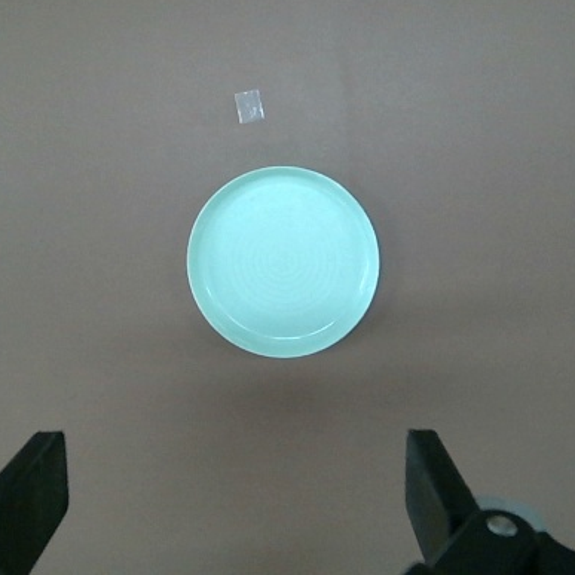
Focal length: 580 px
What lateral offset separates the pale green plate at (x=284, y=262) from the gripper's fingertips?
20 mm to the right
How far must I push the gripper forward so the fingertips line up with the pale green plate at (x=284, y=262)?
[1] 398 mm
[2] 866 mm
1
